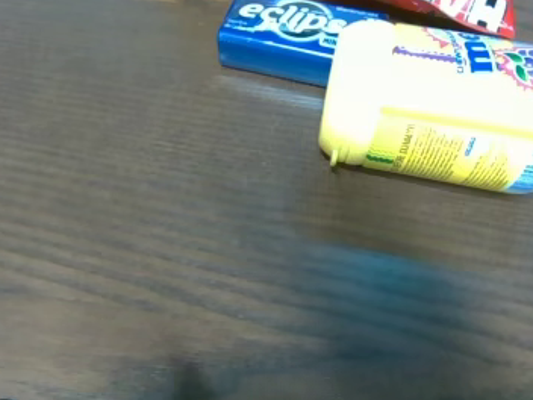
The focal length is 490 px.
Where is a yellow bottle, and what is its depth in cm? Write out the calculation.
Pixel: (456, 108)
Endpoints: (445, 181), (469, 34)
Apparent size = √((469 - 445)² + (181 - 34)²) = 149 px
Physical size ≈ 5.4 cm
Distance = focal length × physical size / apparent size = 490 × 5.4 / 149 = 17.8 cm
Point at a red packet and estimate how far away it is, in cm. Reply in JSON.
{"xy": [474, 2], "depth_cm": 24.6}
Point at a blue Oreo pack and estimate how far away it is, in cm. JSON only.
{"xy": [282, 28], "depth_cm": 23.0}
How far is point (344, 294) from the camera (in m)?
0.193
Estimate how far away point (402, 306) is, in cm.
19.1
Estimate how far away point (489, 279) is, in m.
0.196
